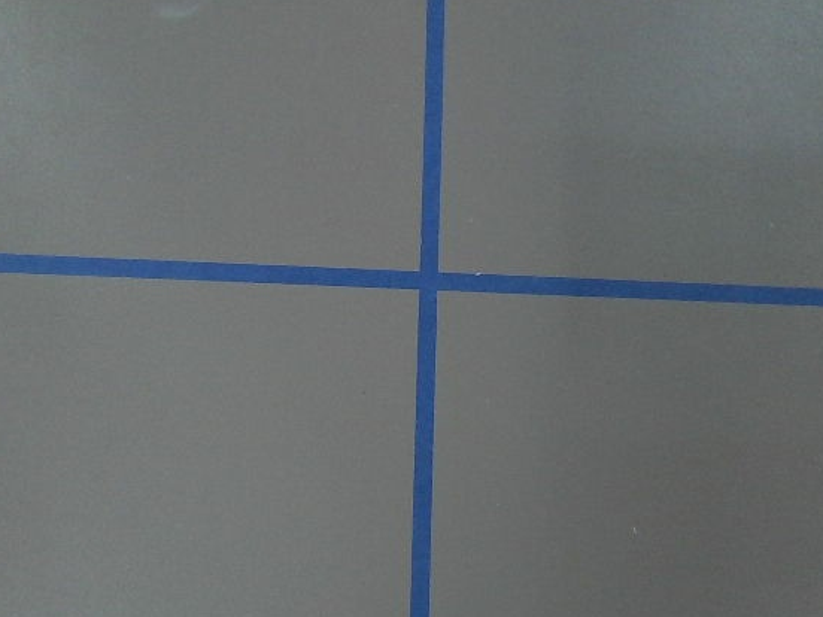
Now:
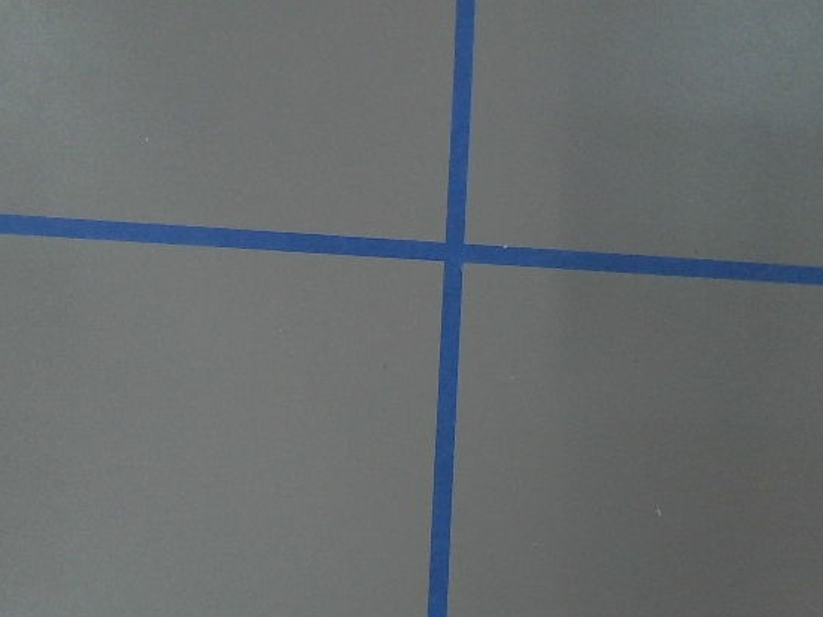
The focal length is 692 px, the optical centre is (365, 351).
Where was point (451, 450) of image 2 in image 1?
[429, 474]
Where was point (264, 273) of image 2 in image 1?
[244, 305]
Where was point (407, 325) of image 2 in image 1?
[385, 352]
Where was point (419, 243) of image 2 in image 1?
[395, 272]
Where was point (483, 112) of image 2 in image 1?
[454, 144]
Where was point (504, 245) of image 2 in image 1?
[477, 272]
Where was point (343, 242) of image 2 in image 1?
[320, 273]
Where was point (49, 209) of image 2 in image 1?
[35, 247]
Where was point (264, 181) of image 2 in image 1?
[243, 215]
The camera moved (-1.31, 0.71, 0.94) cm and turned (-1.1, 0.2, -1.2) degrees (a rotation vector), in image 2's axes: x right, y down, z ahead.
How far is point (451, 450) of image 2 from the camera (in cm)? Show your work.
Match in image 1: (429, 474)
Lens distortion: small
Without the rotation = (429, 474) rotated by (1.1, -0.2, 1.2) degrees = (424, 462)
Parallax in x = 424 - 451 = -27 px
Pixels from centre = 424 - 365 = 59 px
Depth = (focal length * move right - pixels from centre * move ahead) / parallax = (692 * (-1.31) - 59 * 0.94) / (-27) = (-906.52 - 55.46) / (-27) = -961.98 / (-27) = 35.6 cm
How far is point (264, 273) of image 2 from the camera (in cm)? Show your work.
Match in image 1: (244, 305)
Lens distortion: small
Without the rotation = (244, 305) rotated by (1.1, -0.2, 1.2) degrees = (242, 289)
Parallax in x = 242 - 264 = -22 px
Pixels from centre = 242 - 365 = -123 px
Depth = (focal length * move right - pixels from centre * move ahead) / parallax = (692 * (-1.31) - (-123) * 0.94) / (-22) = (-906.52 - (-115.62)) / (-22) = -790.9 / (-22) = 35.9 cm
